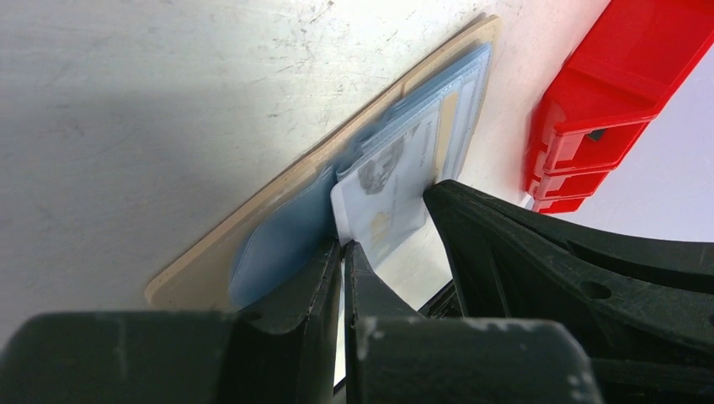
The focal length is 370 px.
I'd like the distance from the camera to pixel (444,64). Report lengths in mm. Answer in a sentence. The estimated depth of pixel (444,64) from the camera is 141mm.
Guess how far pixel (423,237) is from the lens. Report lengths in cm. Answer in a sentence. Pixel (423,237) has a depth from the camera of 27.4cm.
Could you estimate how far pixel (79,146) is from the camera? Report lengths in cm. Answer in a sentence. Measured from the camera, pixel (79,146) is 6.3cm away.
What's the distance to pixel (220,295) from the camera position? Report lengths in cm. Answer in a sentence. The range from the camera to pixel (220,295) is 11.6cm.
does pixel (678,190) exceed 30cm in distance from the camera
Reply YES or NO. YES
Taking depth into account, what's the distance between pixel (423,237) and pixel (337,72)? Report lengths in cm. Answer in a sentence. The real-world distance between pixel (423,237) and pixel (337,72) is approximately 19.1cm.
